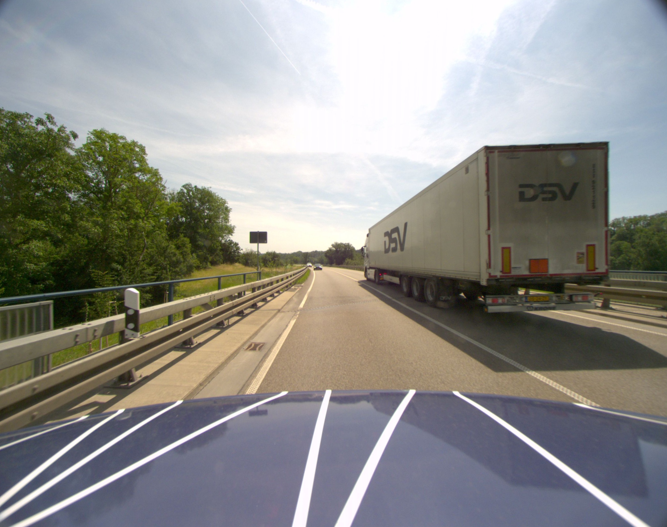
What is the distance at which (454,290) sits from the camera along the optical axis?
6744 mm

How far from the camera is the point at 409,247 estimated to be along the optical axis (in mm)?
9763

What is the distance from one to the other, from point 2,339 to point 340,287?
13.8m

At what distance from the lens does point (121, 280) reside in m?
26.4

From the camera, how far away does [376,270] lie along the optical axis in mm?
18188

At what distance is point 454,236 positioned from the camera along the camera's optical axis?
644 centimetres

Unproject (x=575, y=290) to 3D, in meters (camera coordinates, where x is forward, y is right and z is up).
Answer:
(3.84, 3.67, -0.41)

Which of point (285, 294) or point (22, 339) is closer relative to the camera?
point (22, 339)

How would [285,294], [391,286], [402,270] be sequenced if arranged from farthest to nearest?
[391,286] → [285,294] → [402,270]

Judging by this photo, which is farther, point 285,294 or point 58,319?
point 58,319

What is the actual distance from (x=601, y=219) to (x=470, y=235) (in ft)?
7.03

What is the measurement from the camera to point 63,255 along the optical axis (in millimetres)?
24310

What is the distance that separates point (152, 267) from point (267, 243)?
28050 mm

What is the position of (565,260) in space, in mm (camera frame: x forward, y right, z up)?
(3745, 3439, 45)

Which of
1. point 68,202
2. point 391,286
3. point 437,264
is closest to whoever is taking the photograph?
point 437,264

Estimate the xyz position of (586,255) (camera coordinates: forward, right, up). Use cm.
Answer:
(376, 376, 11)

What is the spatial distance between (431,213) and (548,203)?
4086 mm

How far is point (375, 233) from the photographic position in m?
16.3

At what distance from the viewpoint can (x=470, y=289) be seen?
19.8ft

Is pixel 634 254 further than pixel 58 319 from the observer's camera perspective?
No

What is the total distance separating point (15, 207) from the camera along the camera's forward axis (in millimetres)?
17372

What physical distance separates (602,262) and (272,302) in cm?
914

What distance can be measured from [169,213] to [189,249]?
976 cm
